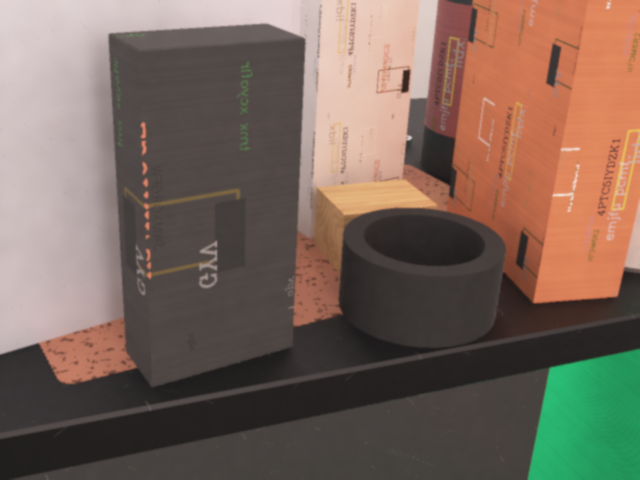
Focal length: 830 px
In this photo, does the box at (207, 193) lie less than 1 m from the point the shot was taken from? Yes or no?
Yes.
Depth reading at point (441, 53)?
~0.728 m.
What depth would a depth sensor at the camera report for point (557, 117)?
~0.508 m.
How far is point (389, 255) from where the picture was taken?
~0.563 m.
Camera distance of point (463, 173)?
~0.650 m.
Which is closer to where the photo was taken from, point (591, 290) or point (421, 183)?
Point (591, 290).
how far away is point (578, 173) from the camera in this shot
~0.516 m.
